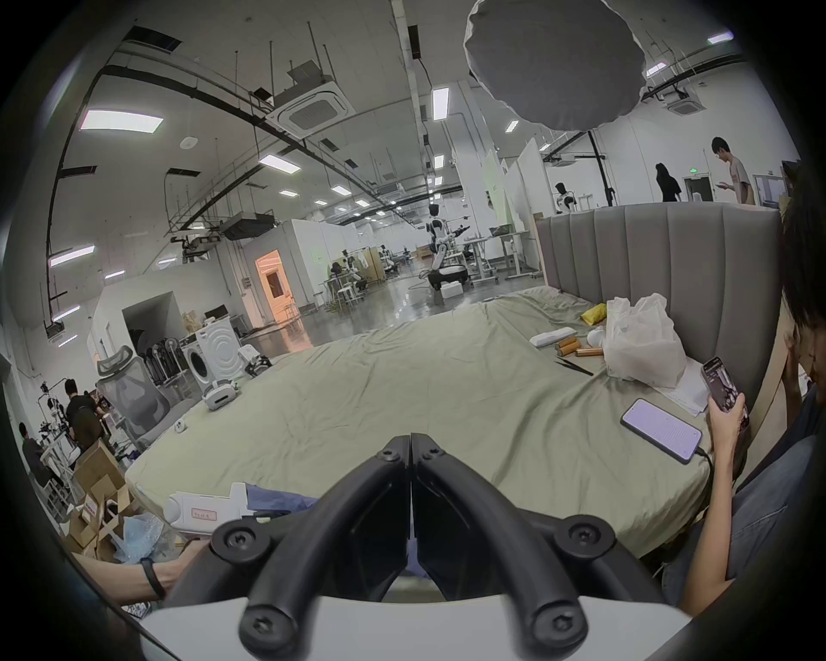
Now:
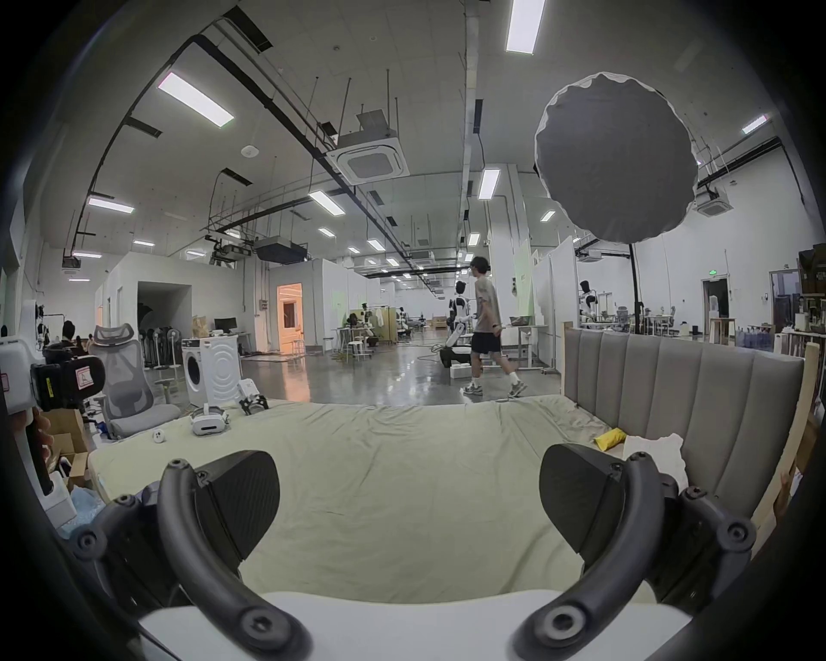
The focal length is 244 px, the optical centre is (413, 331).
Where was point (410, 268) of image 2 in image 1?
[381, 205]
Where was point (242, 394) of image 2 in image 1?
[245, 361]
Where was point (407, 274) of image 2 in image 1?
[380, 211]
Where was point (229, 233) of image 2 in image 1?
[192, 227]
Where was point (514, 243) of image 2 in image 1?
[480, 156]
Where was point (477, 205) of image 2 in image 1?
[435, 127]
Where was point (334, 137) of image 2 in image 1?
[270, 100]
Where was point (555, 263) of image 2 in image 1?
[524, 167]
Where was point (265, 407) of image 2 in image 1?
[268, 365]
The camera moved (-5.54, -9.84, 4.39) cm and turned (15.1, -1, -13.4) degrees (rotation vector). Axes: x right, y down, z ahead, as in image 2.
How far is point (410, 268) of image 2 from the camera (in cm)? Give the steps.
Same point in image 1: (381, 205)
Lens distortion: too large to triangulate
Estimated depth ≈ 781.7 cm
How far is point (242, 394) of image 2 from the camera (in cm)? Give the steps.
Same point in image 1: (245, 361)
Lens distortion: too large to triangulate
Estimated depth ≈ 111.0 cm
